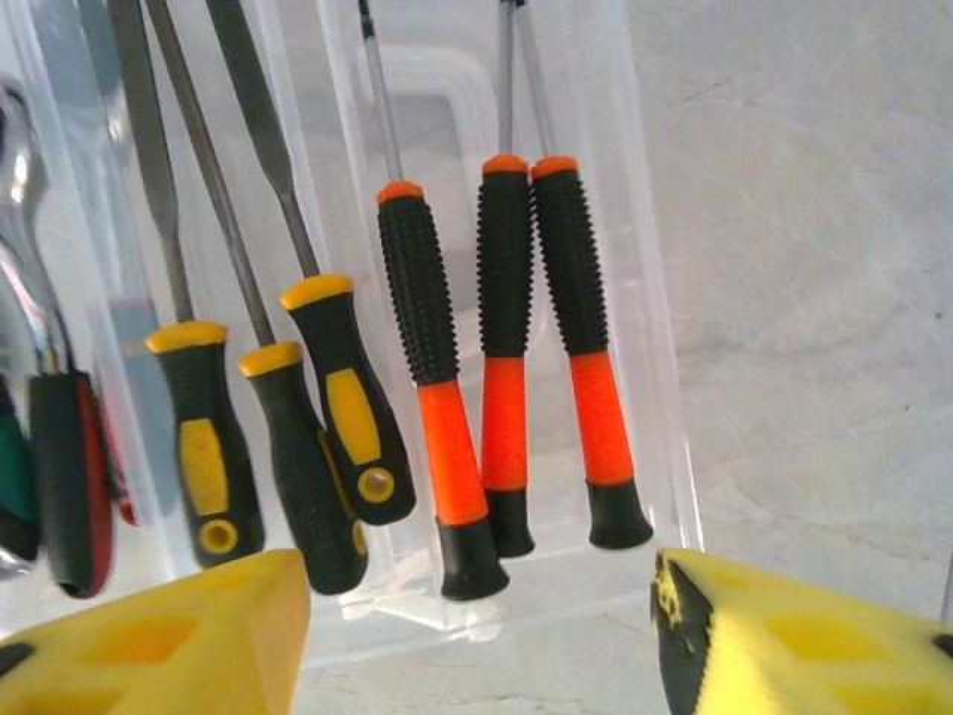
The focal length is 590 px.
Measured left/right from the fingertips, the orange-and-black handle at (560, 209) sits 1.9 cm to the right.
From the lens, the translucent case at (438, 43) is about 24.2 cm away.
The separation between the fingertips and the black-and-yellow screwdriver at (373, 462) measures 5.1 cm.
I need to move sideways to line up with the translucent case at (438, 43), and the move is 1.5 cm to the left.
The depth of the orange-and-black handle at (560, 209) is 13.6 cm.
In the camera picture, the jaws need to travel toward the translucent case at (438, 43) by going up.
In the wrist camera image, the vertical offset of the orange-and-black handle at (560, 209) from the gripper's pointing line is 4.4 cm up.
